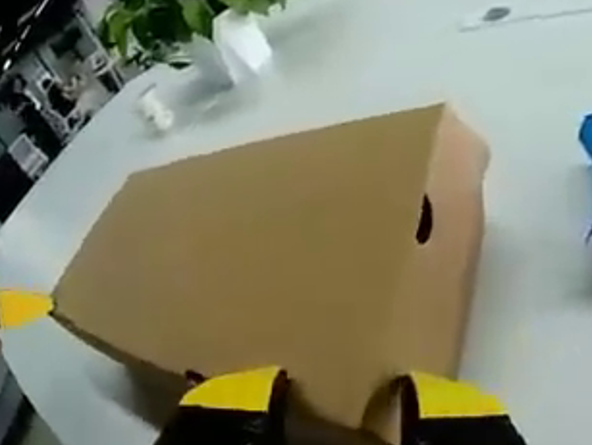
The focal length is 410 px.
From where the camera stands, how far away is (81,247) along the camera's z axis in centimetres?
29.3

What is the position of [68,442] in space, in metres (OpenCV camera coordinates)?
(-0.217, 0.209, 0.299)

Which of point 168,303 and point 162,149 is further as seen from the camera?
point 162,149

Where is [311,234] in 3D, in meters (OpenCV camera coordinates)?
(0.006, 0.005, 0.161)

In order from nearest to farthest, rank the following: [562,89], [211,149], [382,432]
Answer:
[382,432] < [562,89] < [211,149]

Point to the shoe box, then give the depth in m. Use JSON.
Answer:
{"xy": [288, 245], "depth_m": 0.164}

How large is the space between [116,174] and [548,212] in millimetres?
731

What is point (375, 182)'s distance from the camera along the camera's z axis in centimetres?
16.2

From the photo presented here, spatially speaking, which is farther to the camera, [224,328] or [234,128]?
[234,128]

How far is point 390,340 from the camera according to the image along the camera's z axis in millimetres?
119

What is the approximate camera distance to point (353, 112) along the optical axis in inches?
16.38

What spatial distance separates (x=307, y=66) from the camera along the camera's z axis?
0.586 m

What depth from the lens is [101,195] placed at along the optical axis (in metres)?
0.704

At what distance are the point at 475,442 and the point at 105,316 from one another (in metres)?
0.211

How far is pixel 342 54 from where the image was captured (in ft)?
1.813

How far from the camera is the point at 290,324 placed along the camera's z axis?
13.9cm

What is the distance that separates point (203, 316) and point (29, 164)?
5015mm

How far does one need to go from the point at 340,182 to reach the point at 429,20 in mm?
446
